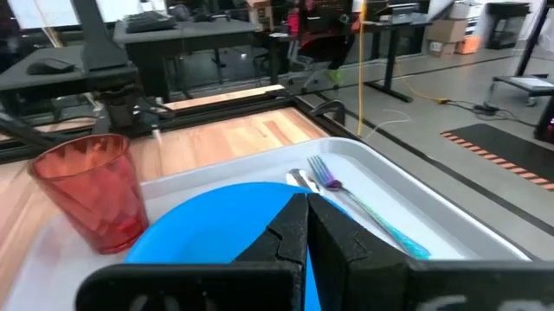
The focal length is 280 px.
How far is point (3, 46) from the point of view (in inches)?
88.19

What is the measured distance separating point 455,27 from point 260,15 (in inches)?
134.45

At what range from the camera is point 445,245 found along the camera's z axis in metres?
0.303

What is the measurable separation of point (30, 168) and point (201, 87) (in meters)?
3.302

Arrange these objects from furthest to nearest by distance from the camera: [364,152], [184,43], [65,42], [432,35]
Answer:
[432,35] > [65,42] > [184,43] > [364,152]

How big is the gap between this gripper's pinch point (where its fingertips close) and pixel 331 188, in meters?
0.294

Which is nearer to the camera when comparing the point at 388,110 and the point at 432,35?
the point at 388,110

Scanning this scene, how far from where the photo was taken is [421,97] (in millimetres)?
3026

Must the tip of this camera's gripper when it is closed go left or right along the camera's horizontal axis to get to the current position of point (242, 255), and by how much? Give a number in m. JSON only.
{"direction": "left", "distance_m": 0.019}

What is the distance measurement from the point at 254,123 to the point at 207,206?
0.905ft

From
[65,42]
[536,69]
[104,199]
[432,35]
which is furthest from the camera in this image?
[432,35]

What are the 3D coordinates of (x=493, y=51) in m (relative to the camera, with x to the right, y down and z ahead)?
(3.488, -1.727, 4.552)

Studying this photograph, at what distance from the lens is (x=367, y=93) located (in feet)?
10.335

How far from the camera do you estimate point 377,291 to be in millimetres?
46

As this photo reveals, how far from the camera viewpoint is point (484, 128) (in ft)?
7.710

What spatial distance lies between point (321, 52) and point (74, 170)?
2679 millimetres

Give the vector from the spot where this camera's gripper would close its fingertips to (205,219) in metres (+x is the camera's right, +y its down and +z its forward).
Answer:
(-0.100, 0.057, 0.231)

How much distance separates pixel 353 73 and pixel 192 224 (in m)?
3.657

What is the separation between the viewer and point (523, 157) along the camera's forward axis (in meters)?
1.961

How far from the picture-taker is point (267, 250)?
6.3 centimetres

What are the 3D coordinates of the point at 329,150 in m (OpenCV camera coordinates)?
(0.082, -0.010, 0.471)

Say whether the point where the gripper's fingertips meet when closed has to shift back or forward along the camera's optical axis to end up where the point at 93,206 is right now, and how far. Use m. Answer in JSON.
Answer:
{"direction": "forward", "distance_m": 0.161}

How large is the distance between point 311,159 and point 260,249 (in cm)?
39.7

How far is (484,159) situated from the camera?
1.954 m

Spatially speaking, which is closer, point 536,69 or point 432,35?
point 536,69

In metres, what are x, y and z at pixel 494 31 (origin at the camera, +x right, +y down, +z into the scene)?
(3.317, -1.943, 4.312)

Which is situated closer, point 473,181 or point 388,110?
point 473,181
